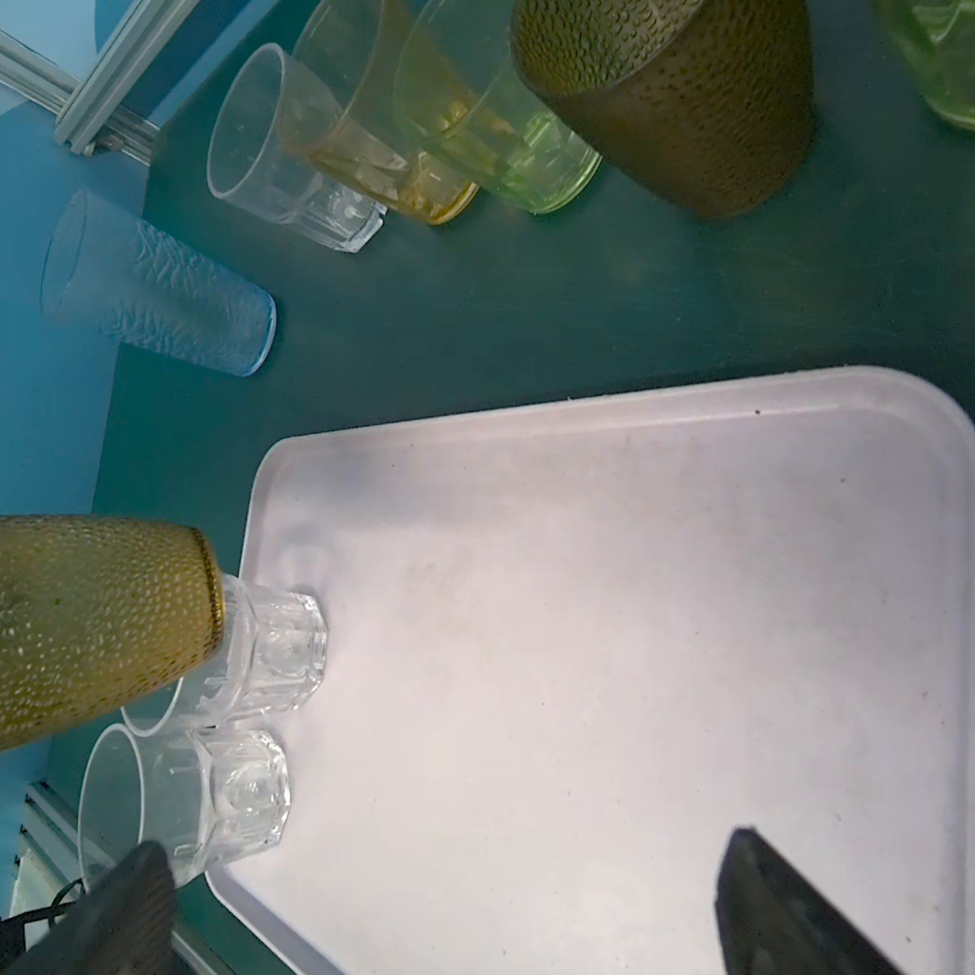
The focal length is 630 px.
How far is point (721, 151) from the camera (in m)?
0.201
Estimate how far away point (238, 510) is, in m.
0.469
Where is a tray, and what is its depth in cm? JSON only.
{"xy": [652, 598], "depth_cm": 23.6}
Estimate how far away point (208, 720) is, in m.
0.330
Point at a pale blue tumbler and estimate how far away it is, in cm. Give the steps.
Location: (131, 284)
Opposite edges: (133, 346), (184, 245)
Span in pixels = √((184 - 133)² + (346 - 245)²) = 113 px
Real span ≈ 7.2 cm
Distance = focal length × real span / span in pixels = 630 × 7.2 / 113 = 40.1 cm
